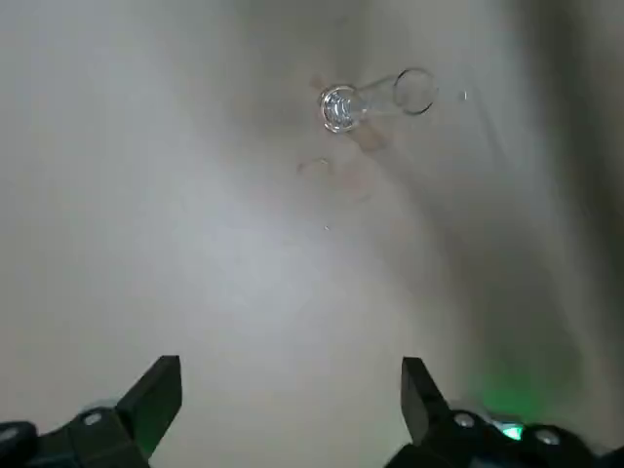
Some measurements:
the cylinder at [341, 105] approach-axis distance ahead of gripper (centimeters)	35
the cylinder at [341, 105] offset from gripper (L/R) (centimeters)	4 to the right
Wrist image vertical direction from the gripper's centerline for the cylinder at [341, 105]	up
